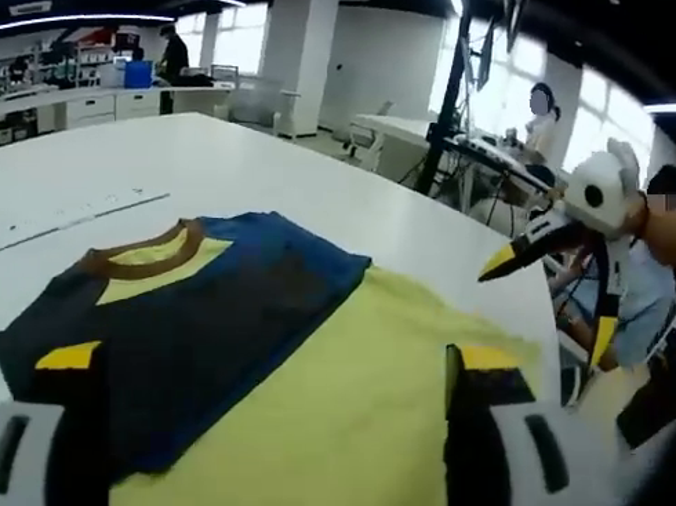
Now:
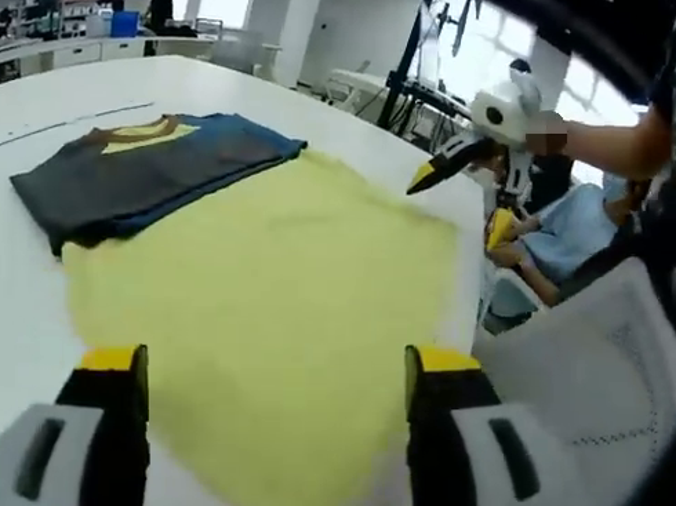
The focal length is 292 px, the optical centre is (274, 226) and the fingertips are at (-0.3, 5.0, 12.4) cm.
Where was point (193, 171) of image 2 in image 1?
[230, 347]
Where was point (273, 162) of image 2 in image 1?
[334, 304]
